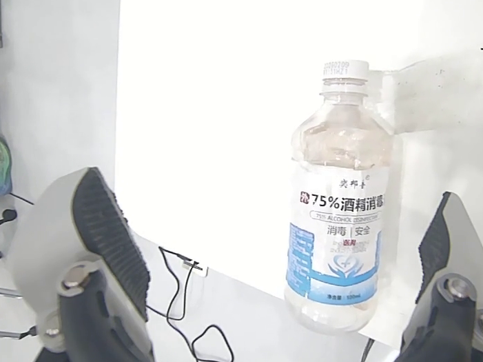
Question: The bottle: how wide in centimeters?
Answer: 5.9

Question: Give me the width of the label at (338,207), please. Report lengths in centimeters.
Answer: 5.9

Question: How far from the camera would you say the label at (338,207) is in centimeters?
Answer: 20.2

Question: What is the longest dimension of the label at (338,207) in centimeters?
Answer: 8.8

